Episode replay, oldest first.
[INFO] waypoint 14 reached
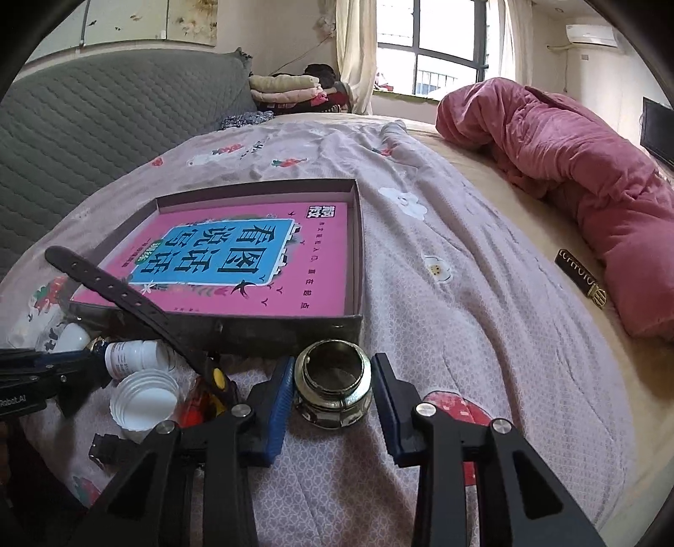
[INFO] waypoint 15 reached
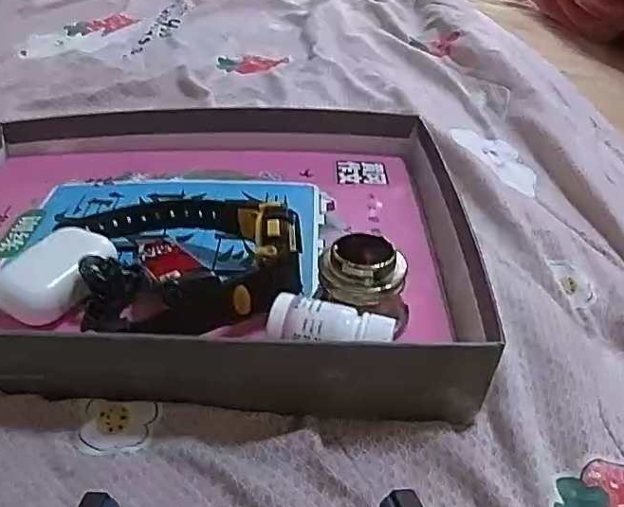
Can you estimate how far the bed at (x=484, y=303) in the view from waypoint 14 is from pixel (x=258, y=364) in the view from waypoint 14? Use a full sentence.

The distance from pixel (x=258, y=364) in the view from waypoint 14 to the bed at (x=484, y=303) in the view from waypoint 14 is 178 mm.

